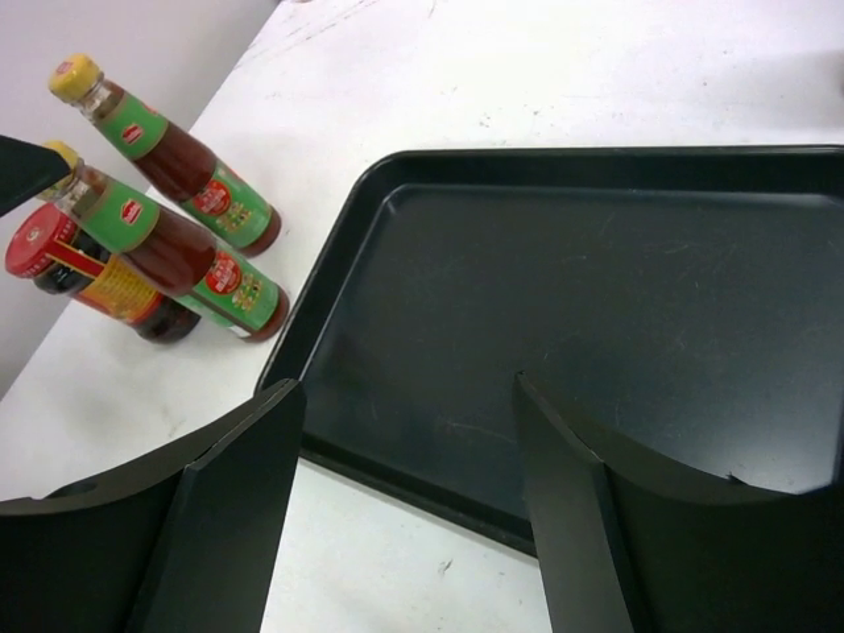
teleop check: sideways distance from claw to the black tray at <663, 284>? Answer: right by 14.1 centimetres
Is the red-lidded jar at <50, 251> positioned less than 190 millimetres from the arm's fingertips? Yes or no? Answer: no
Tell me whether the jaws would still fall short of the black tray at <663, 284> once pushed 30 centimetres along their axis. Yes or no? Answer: no
